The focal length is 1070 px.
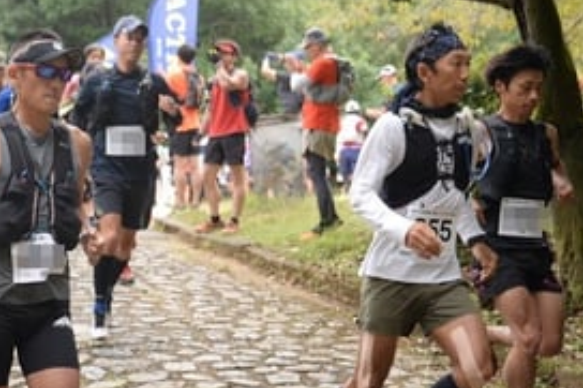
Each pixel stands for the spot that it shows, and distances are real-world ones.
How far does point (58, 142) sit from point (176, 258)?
7.77 metres

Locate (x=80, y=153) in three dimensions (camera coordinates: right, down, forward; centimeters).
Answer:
(-84, -16, 420)

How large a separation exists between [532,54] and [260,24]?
38576 mm

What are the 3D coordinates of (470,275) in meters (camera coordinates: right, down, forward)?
(1.39, 0.64, 8.45)

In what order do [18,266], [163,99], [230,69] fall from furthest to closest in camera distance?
[230,69] > [163,99] > [18,266]

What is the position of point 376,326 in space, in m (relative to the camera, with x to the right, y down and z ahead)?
(0.35, 0.55, 4.46)

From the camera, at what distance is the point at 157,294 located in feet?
31.0

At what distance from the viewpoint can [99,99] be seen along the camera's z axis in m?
7.67

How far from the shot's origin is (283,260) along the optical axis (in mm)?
10422

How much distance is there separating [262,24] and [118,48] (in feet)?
118

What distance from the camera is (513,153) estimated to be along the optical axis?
5.08 meters

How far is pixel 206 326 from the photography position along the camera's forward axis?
320 inches

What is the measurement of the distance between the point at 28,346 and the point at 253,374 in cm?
295

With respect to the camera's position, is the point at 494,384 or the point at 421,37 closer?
the point at 421,37

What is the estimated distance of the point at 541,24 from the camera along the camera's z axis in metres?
7.61

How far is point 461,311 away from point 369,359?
422mm

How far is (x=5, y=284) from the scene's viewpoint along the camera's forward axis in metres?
3.88

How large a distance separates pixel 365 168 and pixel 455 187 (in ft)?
1.41

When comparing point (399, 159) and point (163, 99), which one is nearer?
point (399, 159)

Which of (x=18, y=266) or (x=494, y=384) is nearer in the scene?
(x=18, y=266)

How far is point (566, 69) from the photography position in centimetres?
763

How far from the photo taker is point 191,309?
881 centimetres

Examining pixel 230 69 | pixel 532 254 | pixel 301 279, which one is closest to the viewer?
pixel 532 254
